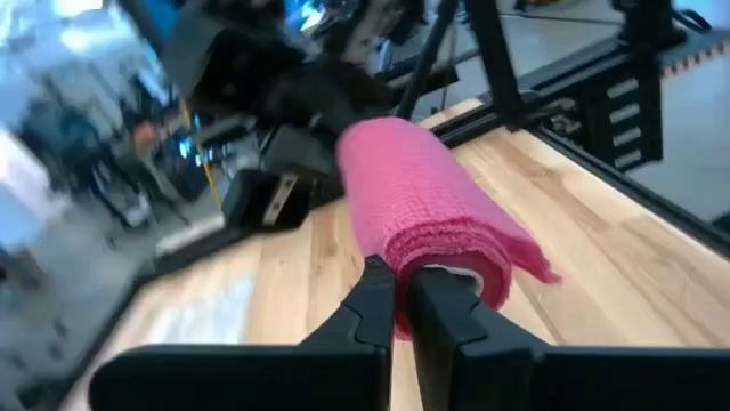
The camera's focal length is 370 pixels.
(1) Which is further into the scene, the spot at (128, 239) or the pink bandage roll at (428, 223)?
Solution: The spot at (128, 239)
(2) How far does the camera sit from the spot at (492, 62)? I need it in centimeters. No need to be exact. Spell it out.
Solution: Fifty-four centimetres
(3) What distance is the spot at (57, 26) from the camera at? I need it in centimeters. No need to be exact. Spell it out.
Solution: Three hundred fifty-one centimetres
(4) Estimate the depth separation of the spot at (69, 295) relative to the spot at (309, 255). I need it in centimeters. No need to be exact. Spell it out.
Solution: Two hundred eighty-two centimetres
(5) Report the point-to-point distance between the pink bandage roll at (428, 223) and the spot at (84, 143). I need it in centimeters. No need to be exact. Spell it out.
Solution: Four hundred sixty-four centimetres
